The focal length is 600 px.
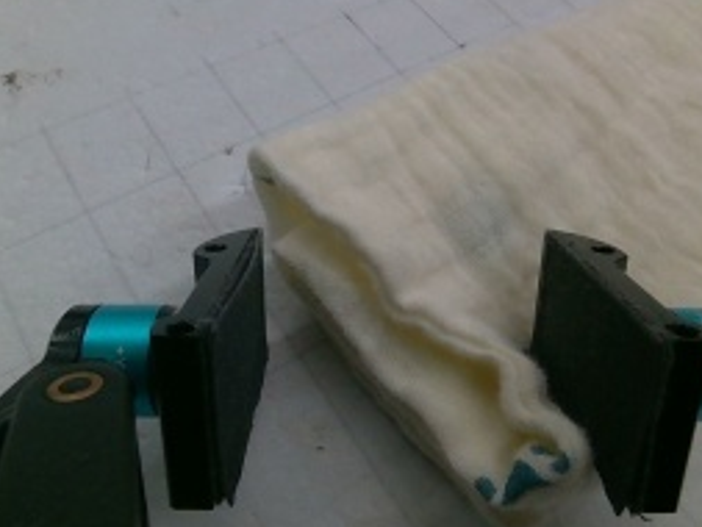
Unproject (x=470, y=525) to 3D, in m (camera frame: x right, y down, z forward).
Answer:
(0.018, 0.039, 0.090)

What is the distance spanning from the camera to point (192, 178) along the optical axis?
12.6 cm

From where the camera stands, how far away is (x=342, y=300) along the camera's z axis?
96 mm

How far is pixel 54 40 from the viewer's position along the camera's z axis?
141 millimetres

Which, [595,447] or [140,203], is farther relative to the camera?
[140,203]

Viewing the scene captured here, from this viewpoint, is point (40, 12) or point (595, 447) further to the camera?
point (40, 12)

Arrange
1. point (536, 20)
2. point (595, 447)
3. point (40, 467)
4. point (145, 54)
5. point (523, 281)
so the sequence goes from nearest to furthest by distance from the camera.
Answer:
point (40, 467)
point (595, 447)
point (523, 281)
point (145, 54)
point (536, 20)

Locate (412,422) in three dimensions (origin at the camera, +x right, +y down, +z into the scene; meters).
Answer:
(0.009, 0.023, 0.089)

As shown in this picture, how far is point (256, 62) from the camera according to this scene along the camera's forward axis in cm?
14.5

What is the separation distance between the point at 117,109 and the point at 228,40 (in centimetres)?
3.4

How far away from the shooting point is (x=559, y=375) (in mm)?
90

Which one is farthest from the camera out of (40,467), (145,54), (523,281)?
(145,54)

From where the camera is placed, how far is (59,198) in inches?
4.73

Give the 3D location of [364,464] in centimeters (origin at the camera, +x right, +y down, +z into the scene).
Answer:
(0.2, 3.4, 10.2)

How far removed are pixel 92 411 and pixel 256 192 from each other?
5.9cm

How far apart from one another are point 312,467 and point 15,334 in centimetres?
5.7

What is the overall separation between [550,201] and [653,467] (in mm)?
60

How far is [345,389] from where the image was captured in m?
0.095

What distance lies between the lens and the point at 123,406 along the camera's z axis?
0.062m

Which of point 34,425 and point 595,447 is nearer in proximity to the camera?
point 34,425

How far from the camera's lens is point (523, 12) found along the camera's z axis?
0.543 ft

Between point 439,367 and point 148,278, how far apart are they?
0.058 m

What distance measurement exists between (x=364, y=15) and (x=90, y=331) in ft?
0.383
